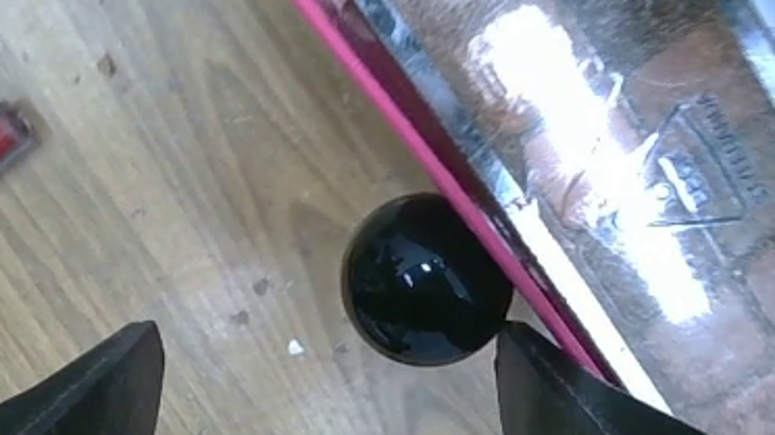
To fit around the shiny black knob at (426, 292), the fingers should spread 2.6 cm.
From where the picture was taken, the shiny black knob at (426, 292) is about 13.9 cm away.
